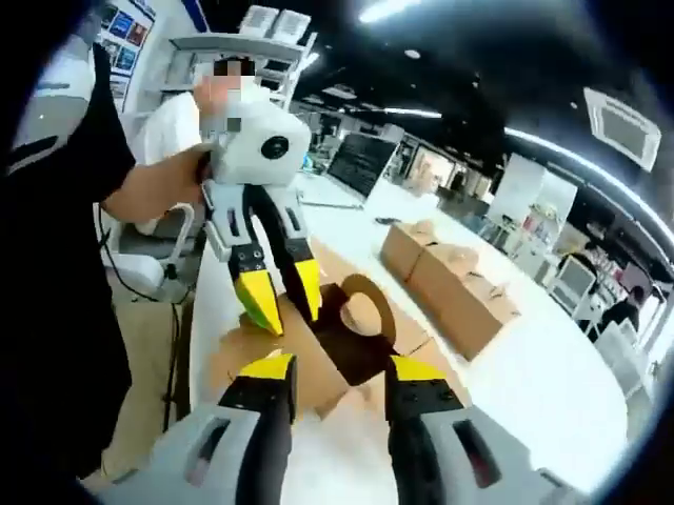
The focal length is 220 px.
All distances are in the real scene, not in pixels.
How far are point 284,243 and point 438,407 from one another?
15.8cm

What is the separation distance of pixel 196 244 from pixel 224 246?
72.3 centimetres

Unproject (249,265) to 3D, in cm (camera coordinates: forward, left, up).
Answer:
(14.9, 6.5, -0.8)

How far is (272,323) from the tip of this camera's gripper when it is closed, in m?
0.06

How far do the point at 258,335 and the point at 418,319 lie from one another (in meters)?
0.26

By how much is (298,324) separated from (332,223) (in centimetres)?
42.5

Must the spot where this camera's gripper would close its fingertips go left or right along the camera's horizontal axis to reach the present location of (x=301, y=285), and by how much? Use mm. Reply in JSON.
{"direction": "left", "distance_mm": 42}

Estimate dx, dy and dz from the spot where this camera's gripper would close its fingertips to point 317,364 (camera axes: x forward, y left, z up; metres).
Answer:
(0.011, 0.027, -0.020)

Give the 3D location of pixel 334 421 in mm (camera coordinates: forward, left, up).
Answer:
(163, 6, -155)

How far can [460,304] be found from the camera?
297 millimetres

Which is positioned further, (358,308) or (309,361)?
(358,308)

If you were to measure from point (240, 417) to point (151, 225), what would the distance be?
877mm

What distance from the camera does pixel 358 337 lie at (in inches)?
6.68

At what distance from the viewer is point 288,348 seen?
0.15 m

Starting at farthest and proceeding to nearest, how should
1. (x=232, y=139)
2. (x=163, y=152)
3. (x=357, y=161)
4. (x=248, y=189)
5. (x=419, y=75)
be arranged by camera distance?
(x=419, y=75) → (x=357, y=161) → (x=163, y=152) → (x=248, y=189) → (x=232, y=139)

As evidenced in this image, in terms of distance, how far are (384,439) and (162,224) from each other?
89.1cm

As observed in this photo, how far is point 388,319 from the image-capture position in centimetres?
16.5

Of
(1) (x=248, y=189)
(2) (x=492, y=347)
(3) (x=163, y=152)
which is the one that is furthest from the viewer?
(3) (x=163, y=152)

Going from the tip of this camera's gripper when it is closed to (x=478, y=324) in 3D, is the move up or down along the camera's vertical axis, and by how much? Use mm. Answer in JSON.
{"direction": "down", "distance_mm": 45}

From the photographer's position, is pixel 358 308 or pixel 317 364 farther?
pixel 358 308

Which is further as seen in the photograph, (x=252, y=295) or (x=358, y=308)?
(x=358, y=308)

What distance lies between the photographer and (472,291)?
28.2 cm

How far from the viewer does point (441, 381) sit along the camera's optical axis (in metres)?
0.08

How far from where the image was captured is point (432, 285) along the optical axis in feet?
1.17

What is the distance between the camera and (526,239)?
250.8 cm

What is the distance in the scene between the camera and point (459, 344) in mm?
288

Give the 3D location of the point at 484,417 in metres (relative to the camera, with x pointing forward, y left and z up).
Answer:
(0.047, -0.048, -0.054)
